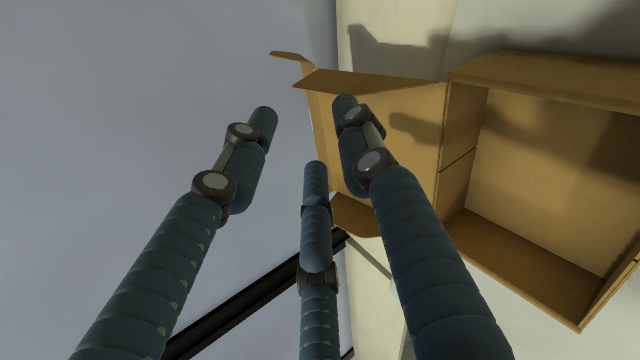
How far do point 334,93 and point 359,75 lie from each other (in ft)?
0.132

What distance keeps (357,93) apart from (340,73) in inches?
2.15

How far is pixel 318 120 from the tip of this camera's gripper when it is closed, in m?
0.168

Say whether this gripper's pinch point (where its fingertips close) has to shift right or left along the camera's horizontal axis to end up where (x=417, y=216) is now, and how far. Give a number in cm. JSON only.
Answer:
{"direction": "right", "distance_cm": 3.1}

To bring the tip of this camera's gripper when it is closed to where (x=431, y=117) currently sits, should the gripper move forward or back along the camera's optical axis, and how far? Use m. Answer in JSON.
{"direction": "forward", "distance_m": 0.053}

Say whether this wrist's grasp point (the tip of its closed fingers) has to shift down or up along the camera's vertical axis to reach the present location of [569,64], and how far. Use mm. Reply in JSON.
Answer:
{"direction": "up", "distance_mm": 49}

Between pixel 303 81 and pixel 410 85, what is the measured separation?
0.094m

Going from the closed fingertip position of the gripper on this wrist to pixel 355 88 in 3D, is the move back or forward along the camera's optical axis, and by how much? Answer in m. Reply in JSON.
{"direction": "forward", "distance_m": 0.049}

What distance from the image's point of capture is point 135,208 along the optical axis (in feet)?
1.139

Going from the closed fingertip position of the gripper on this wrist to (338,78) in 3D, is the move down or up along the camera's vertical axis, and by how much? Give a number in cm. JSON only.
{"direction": "up", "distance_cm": 6.5}

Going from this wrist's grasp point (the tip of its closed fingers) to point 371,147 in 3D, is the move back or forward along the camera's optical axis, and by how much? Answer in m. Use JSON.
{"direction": "back", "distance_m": 0.060}

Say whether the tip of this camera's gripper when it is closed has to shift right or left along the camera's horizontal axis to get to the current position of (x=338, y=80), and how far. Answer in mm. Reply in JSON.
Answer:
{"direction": "right", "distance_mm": 22}

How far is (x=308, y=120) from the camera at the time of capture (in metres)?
0.444

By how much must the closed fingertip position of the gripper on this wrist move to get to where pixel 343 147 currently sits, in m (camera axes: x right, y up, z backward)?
(0.017, -0.009, 0.050)

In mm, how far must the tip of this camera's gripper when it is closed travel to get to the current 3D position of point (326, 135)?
157

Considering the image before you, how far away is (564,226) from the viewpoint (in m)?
0.235

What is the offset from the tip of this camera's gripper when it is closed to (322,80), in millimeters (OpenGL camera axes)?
(9, 64, -76)

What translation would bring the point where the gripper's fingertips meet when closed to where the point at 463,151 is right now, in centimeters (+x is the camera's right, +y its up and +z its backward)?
(13.7, 0.4, -8.8)

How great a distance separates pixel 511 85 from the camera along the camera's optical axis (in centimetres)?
16.5

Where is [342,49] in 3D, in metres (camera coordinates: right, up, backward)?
(0.032, 0.186, -0.399)
